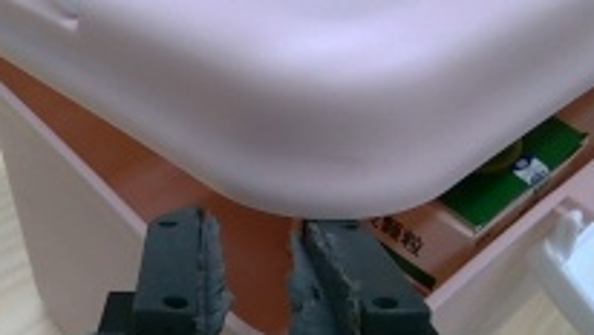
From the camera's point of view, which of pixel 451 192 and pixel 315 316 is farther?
pixel 451 192

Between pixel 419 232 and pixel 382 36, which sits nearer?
pixel 382 36

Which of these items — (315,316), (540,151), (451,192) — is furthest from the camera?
(540,151)

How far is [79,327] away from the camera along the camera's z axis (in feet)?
0.747

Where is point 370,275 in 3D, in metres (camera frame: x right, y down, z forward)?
(0.009, 0.014, 0.084)

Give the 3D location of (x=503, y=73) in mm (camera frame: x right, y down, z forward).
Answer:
(34, -16, 115)

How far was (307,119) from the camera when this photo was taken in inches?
3.74

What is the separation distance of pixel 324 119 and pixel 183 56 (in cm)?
2.7

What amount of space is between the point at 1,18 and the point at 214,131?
0.095m

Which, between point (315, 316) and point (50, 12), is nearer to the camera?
point (315, 316)

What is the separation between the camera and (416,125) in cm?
10.0

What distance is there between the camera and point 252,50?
9.7 cm

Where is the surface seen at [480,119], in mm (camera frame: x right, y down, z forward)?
(30, -8, 113)

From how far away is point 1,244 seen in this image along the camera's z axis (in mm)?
285

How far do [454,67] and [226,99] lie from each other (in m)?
0.035

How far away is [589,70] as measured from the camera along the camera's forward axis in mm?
162

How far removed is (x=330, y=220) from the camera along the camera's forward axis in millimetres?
100

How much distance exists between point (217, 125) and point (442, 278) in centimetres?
16.3

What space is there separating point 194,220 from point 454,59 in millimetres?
47

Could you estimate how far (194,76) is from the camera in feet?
0.338

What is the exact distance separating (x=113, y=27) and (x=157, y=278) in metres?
0.063

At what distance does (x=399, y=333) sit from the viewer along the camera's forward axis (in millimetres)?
76

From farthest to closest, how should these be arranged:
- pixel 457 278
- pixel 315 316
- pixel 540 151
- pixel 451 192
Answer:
pixel 540 151 → pixel 451 192 → pixel 457 278 → pixel 315 316
